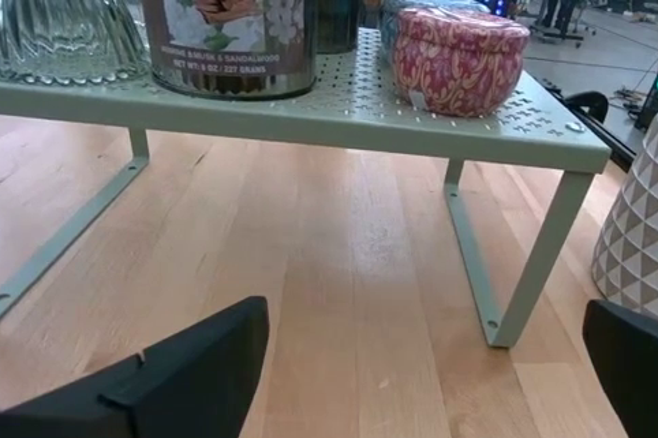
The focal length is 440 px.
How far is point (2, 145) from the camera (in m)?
0.393
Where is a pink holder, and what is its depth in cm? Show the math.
Location: (460, 47)
Edges: (395, 55), (520, 70)
Apparent size = sqrt((520 - 395)^2 + (70 - 55)^2) = 126 px
Real size: about 5.7 cm
Depth = focal length * real size / apparent size = 440 * 5.7 / 126 = 19.9 cm
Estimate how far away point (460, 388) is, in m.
0.245
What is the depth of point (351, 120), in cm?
18.3
